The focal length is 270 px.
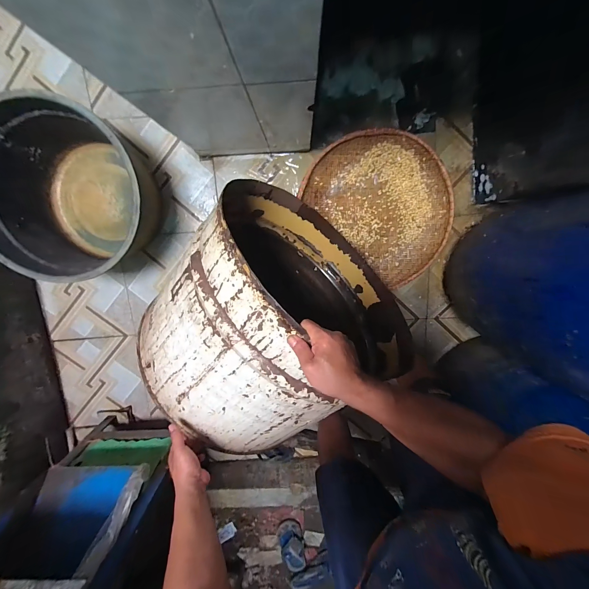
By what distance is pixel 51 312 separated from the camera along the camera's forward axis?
1.105 m

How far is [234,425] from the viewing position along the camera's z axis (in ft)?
1.862

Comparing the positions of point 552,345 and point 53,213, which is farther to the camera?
point 53,213

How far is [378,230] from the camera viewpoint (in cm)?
104.8

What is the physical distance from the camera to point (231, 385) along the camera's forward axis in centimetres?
51.0

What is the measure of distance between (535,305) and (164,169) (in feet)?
3.877

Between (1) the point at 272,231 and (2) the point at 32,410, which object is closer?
(1) the point at 272,231

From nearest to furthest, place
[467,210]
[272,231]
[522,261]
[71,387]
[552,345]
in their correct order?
[552,345] < [522,261] < [272,231] < [467,210] < [71,387]

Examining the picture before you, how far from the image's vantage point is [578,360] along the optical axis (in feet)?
1.647

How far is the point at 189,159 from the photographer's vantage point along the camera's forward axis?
100.3 cm

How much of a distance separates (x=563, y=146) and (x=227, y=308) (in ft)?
2.959

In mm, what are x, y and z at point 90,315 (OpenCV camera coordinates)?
(-840, 87, 1124)

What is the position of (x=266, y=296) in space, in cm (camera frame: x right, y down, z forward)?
(-4.2, 0.2, 41.1)

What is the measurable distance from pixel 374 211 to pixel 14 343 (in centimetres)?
143.1

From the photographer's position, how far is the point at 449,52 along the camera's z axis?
33.90 inches

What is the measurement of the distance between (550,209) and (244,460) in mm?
1390

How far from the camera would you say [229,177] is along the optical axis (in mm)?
1012

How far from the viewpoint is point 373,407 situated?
0.361 m

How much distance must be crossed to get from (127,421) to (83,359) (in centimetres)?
32.3

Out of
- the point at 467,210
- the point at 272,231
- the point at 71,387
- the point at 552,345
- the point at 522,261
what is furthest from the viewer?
the point at 71,387

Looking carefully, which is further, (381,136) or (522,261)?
(381,136)

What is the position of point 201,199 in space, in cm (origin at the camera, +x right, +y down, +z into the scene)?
(-35.3, -36.2, 104.1)

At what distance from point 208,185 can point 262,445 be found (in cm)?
89.4
